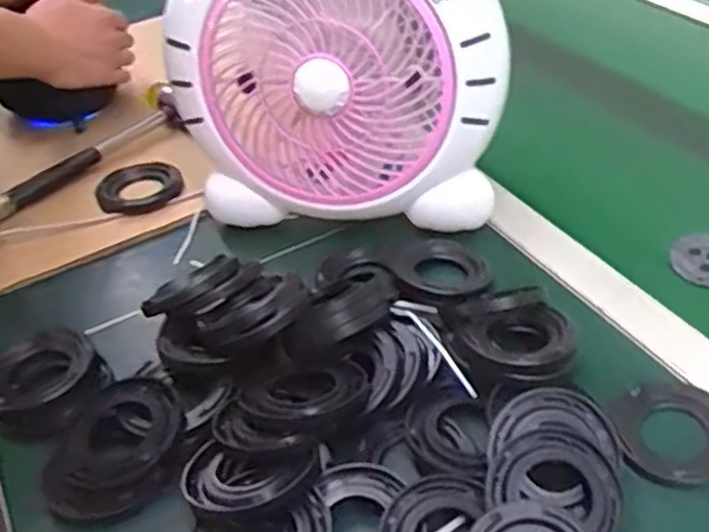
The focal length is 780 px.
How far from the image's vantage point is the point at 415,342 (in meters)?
0.509

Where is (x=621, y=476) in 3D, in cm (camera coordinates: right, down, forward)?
(15.1, 11.9, 42.7)

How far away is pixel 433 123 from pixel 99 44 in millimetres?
385

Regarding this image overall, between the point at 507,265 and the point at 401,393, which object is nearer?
the point at 401,393

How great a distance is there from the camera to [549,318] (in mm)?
515

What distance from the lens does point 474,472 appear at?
44.3cm

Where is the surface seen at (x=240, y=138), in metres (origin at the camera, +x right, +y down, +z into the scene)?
(-0.087, -0.099, 0.613)

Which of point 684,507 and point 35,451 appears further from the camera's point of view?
point 35,451

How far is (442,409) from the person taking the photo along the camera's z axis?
0.483m

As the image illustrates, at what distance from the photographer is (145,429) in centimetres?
48.9

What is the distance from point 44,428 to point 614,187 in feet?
1.801

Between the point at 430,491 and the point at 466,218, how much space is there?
0.261 m

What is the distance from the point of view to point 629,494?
0.424 m

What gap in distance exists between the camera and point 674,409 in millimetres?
470

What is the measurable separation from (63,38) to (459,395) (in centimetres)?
52.3

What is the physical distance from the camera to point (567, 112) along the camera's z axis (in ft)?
2.538

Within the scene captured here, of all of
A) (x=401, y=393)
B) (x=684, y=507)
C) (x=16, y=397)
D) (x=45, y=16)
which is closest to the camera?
(x=684, y=507)

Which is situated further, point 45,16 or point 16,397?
point 45,16

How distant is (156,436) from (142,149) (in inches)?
14.67

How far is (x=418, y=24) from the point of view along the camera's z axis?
0.542 metres

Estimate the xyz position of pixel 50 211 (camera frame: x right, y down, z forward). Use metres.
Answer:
(-0.260, -0.047, 0.695)

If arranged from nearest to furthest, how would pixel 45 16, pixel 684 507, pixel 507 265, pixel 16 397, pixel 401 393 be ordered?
pixel 684 507, pixel 401 393, pixel 16 397, pixel 507 265, pixel 45 16

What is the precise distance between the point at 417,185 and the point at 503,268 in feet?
0.304
